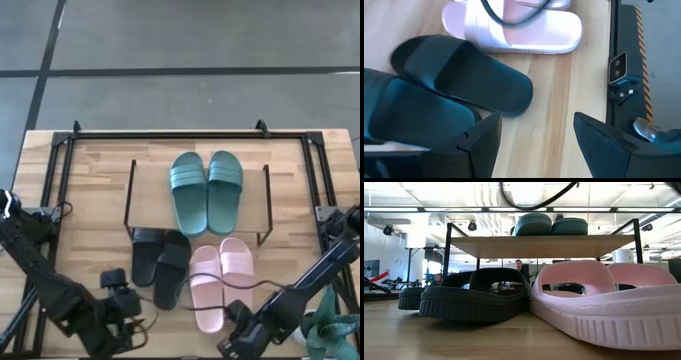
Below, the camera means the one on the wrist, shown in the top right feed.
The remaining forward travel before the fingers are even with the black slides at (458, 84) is 14.8 cm.
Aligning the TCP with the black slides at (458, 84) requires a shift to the left.
